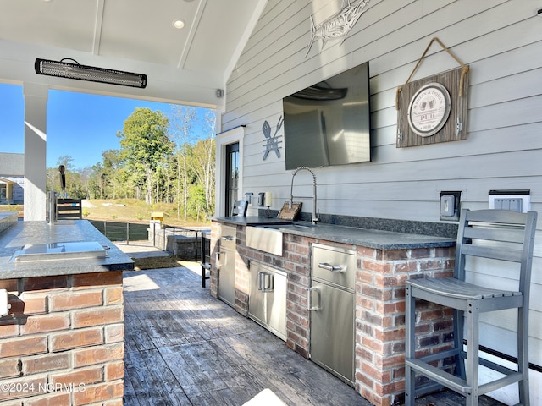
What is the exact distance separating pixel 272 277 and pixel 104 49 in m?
4.00

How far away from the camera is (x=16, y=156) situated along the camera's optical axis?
18.0 ft

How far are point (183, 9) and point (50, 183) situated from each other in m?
8.39

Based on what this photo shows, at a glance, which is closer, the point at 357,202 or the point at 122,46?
the point at 357,202

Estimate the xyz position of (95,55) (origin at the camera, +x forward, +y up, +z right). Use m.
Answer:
(5.14, 2.00, -2.38)

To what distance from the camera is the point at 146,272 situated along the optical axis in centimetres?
575

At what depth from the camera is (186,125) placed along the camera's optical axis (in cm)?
1268

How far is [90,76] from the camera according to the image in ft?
14.1

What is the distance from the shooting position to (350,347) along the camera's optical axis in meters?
2.30

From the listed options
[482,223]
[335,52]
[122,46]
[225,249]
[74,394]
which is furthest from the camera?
[122,46]

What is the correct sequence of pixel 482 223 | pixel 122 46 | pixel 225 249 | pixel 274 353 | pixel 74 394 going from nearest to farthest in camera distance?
1. pixel 74 394
2. pixel 482 223
3. pixel 274 353
4. pixel 225 249
5. pixel 122 46

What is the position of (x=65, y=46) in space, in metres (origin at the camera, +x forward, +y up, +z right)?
(4.98, 2.05, -2.70)

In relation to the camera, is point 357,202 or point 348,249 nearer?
point 348,249

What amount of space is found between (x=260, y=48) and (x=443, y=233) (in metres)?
3.59

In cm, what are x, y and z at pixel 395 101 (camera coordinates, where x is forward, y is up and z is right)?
(276, 74, 90)

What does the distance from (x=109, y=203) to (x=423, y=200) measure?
11.1 metres

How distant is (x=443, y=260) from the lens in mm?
2262

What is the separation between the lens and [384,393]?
80.7 inches

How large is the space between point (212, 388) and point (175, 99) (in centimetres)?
445

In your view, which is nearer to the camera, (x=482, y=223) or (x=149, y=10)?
(x=482, y=223)

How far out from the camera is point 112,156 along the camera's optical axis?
1221 cm

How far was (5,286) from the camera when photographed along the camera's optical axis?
3.83 feet

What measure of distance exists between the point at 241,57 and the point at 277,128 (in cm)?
170
